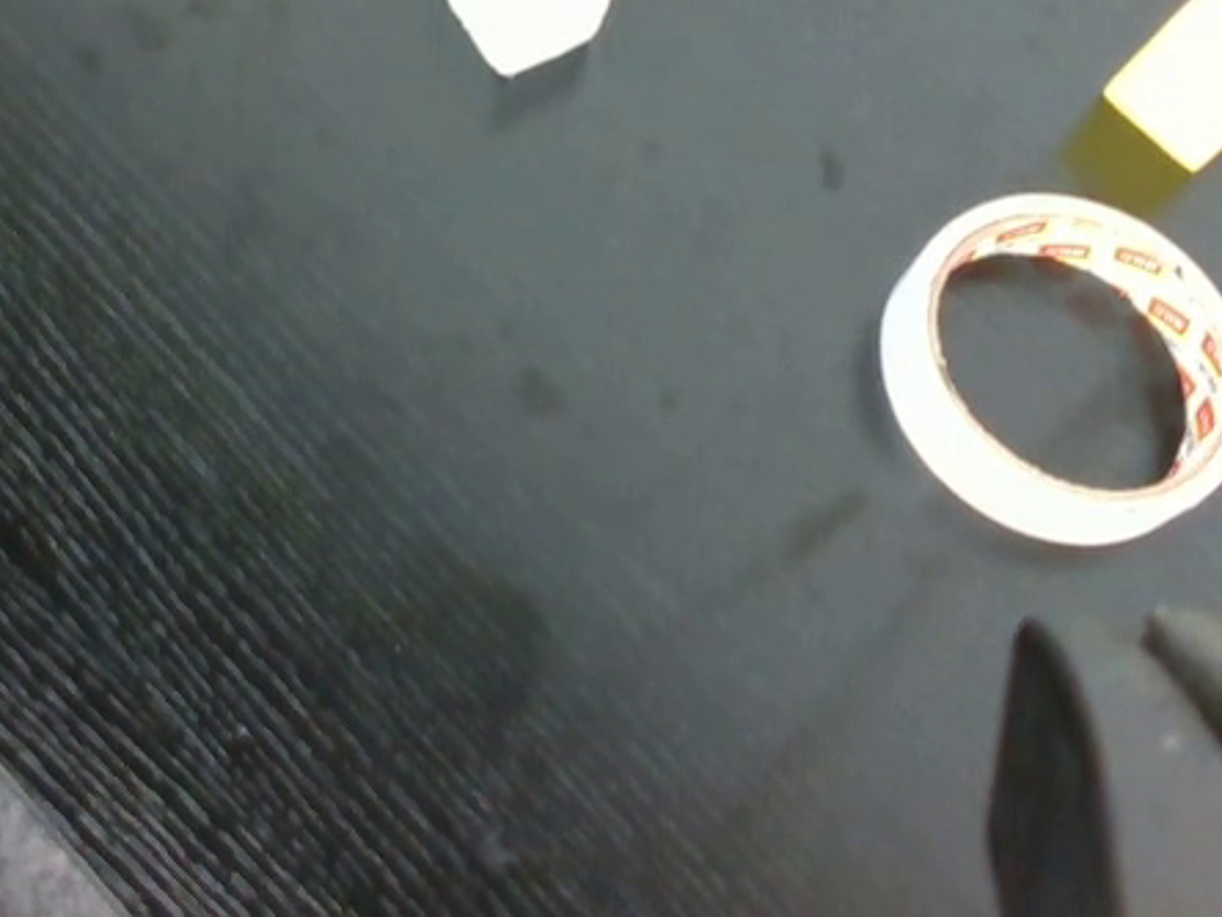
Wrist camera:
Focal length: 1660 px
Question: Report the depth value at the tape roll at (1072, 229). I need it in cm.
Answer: About 45.4 cm.

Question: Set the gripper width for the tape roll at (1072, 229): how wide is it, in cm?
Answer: About 9.1 cm.

